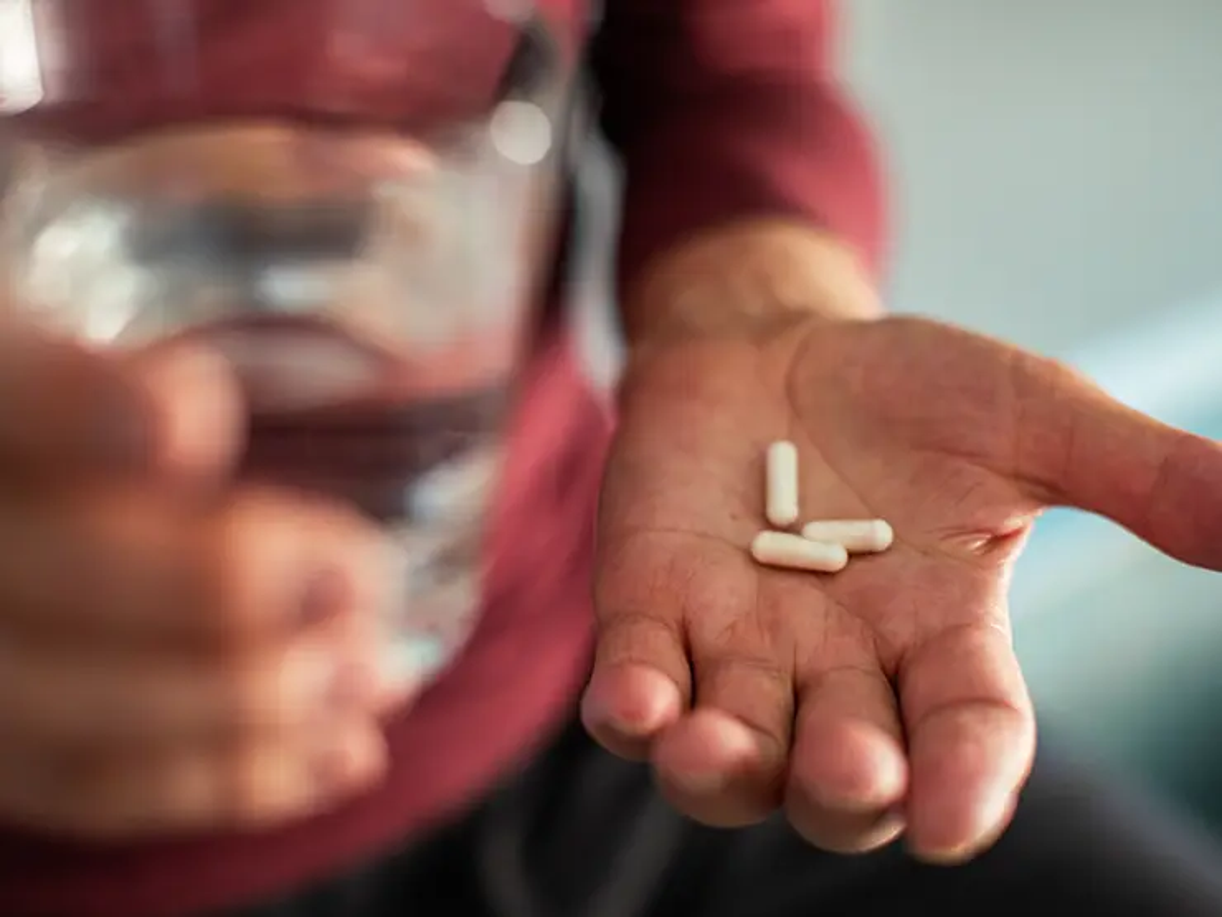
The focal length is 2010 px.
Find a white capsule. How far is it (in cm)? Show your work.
Pixel: (798, 552)
Endpoints: (752, 546), (847, 560)
Size in the image = sqrt((847 - 752)^2 + (560 - 546)^2) = 96 px
Real size ≈ 2.0 cm
Depth = focal length * real size / size in the image = 2010 * 2.0 / 96 = 41.9 cm
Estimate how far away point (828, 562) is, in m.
0.413
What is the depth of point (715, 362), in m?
0.459
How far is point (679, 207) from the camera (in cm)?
55.7
